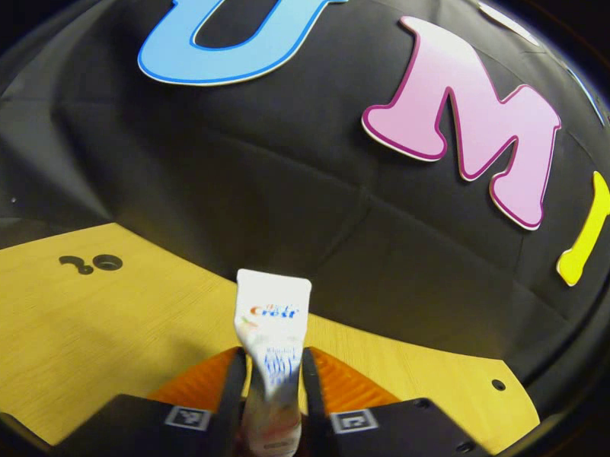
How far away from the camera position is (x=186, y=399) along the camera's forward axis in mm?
64

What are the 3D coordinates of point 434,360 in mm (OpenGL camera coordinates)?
(262, -284, -360)

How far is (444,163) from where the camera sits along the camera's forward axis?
268mm

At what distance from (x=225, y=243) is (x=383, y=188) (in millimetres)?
242

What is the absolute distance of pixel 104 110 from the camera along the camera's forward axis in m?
0.285

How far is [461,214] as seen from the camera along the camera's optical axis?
11.24 inches

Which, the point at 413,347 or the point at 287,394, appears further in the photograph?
the point at 413,347

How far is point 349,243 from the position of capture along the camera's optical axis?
32.3cm

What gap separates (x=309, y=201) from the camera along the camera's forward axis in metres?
0.312

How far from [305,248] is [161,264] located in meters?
0.246

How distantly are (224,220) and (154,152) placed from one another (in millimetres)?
172

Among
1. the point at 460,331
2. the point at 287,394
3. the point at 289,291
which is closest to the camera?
the point at 287,394

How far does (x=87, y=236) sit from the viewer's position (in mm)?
316

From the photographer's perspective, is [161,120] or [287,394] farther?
[161,120]

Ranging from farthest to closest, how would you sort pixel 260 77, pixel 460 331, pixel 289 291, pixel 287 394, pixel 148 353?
pixel 460 331, pixel 260 77, pixel 148 353, pixel 289 291, pixel 287 394

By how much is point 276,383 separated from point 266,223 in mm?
253

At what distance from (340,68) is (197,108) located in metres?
0.205

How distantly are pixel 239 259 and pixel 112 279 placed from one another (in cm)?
20.3

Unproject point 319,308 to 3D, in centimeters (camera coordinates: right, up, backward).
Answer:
(2.5, -14.6, -37.3)

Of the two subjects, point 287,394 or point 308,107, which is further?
point 308,107

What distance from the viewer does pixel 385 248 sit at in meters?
0.319

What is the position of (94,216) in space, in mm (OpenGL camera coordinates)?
(-430, 37, -365)

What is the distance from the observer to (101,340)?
16.5cm
